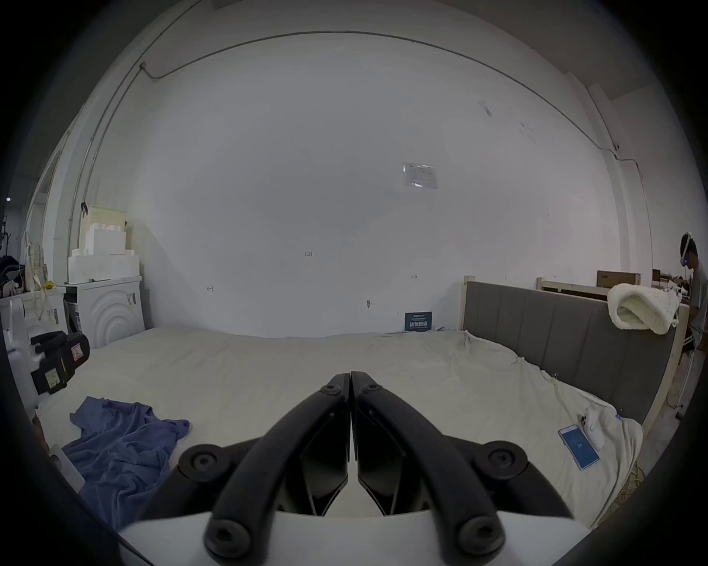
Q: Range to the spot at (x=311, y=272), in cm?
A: About 116 cm from the camera.
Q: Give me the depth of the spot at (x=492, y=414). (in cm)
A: It's roughly 41 cm from the lens.
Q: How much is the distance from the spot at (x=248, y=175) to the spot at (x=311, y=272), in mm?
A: My estimate is 734 mm.
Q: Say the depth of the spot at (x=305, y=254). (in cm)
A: Estimated at 115 cm.
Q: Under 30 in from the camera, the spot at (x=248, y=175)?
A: no
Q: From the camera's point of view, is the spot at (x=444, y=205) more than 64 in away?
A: no
